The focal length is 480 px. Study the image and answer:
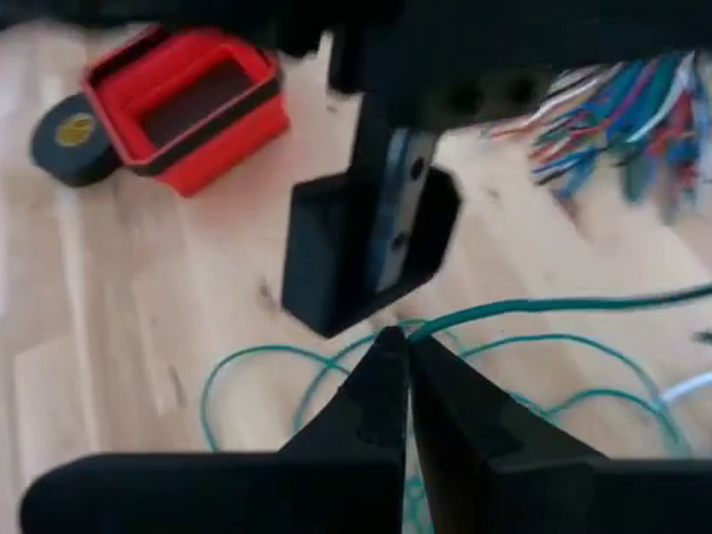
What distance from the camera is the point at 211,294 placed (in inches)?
12.01

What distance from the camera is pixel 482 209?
289 mm

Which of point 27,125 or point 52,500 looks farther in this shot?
point 27,125

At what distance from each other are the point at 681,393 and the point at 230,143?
296 millimetres

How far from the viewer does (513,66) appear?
0.075 m

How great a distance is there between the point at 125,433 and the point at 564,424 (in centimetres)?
24.3

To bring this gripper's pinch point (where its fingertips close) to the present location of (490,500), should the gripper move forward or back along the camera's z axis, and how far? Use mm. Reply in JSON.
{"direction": "back", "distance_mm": 52}

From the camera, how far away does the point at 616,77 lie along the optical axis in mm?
291

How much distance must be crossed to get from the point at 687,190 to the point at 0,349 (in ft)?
1.438

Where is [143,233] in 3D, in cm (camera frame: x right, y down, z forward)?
(-14.8, -2.3, 33.5)

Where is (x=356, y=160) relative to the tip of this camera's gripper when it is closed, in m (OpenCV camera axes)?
(-0.012, -0.046, 0.012)

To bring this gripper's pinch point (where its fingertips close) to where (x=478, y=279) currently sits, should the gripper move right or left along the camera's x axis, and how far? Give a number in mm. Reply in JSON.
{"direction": "right", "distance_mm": 57}

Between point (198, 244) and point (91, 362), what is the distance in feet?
0.326

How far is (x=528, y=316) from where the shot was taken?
259 mm

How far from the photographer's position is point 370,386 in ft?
0.249

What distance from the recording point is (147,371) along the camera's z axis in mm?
293

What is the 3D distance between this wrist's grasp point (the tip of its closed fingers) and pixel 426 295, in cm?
16.9

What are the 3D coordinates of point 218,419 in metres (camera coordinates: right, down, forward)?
(-0.078, 0.086, 0.272)

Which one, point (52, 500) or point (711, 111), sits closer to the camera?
point (52, 500)

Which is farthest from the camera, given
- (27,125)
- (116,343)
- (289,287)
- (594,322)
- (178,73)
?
(27,125)

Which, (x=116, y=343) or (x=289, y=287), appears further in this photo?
(x=116, y=343)

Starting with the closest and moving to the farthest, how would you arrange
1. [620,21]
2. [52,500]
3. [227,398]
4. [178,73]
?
[52,500], [620,21], [227,398], [178,73]

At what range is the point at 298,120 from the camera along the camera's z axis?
0.347 metres

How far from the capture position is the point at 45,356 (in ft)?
1.023

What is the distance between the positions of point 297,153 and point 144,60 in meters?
0.133

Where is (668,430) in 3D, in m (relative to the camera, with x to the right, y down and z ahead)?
(0.149, 0.078, 0.224)

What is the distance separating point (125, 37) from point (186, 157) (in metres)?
0.206
